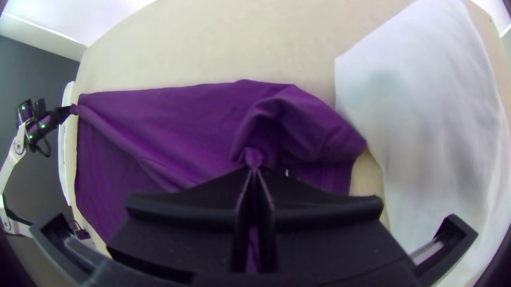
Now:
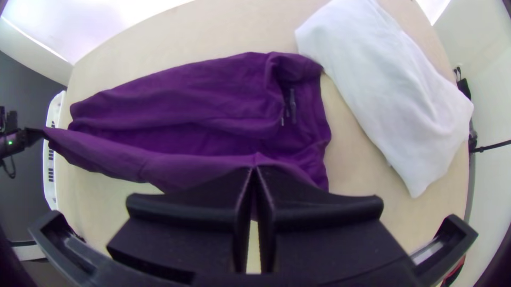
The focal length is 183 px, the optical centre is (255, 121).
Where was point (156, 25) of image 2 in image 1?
[146, 20]
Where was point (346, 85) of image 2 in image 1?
[397, 194]
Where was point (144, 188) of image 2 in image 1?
hidden
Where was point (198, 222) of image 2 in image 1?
on the gripper
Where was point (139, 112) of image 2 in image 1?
[115, 149]
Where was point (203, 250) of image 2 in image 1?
on the gripper
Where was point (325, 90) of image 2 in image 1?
[363, 183]
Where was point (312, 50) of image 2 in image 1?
[360, 116]
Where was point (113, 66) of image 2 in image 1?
[105, 69]
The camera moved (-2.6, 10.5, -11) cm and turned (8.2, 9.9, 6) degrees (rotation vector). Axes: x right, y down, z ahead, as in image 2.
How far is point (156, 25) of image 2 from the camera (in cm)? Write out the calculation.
Same point in image 1: (146, 20)
Lens distortion: too large to triangulate
Estimated depth ≈ 35.3 cm
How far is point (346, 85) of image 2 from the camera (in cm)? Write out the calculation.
Same point in image 1: (397, 194)
Lens distortion: too large to triangulate
Estimated depth ≈ 21.5 cm
